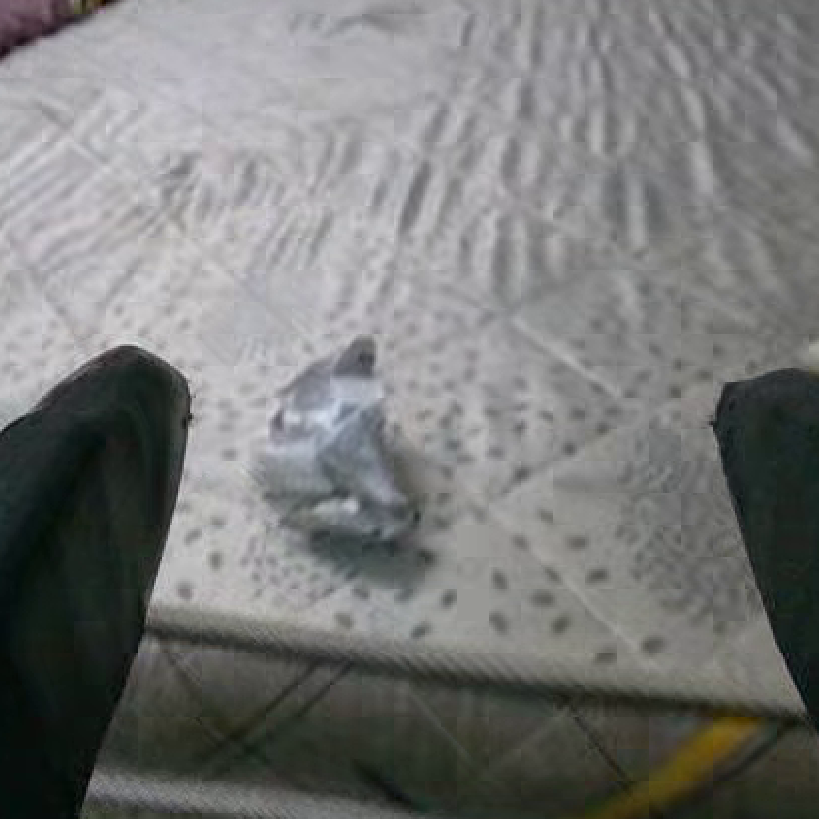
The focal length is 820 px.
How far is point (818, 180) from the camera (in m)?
0.56
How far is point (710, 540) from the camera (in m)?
0.32
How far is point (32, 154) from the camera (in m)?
0.67
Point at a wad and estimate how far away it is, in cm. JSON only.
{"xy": [336, 450], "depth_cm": 30.2}
